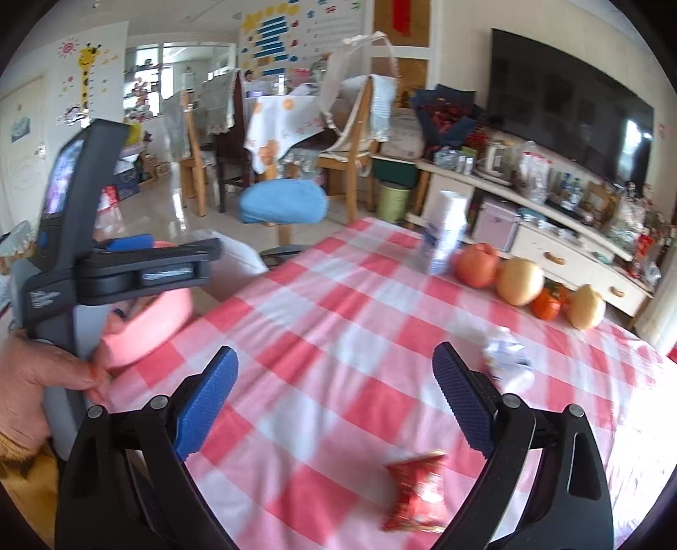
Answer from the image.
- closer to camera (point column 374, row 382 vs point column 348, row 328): Point column 374, row 382
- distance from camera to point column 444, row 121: 1138 millimeters
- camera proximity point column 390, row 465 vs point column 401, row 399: Point column 390, row 465
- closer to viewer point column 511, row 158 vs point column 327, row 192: Point column 511, row 158
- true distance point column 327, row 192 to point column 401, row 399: 1993 millimeters
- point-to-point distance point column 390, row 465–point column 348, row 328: 172 millimeters
